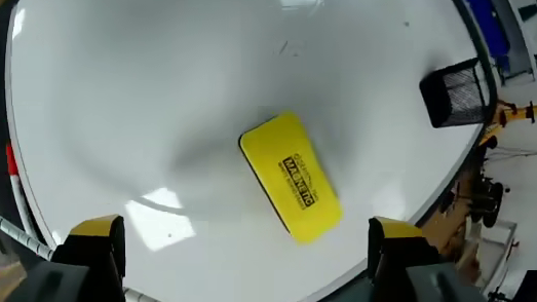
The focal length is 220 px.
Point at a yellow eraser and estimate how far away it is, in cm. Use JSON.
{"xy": [278, 150], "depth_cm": 16.6}
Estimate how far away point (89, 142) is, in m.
0.168
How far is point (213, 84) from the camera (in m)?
0.188
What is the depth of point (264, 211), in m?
0.185
